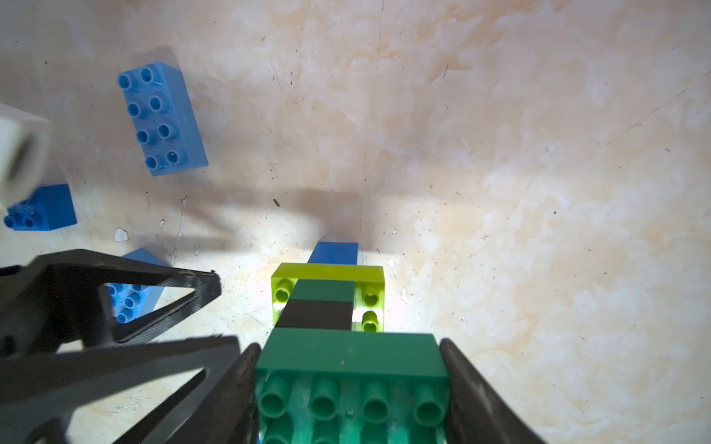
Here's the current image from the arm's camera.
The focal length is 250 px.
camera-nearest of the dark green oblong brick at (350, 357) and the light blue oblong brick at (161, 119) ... dark green oblong brick
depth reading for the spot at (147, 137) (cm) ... 16
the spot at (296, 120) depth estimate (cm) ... 18
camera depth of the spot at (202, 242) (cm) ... 20
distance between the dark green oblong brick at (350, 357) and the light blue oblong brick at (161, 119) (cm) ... 18
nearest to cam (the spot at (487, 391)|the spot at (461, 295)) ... spot at (487, 391)
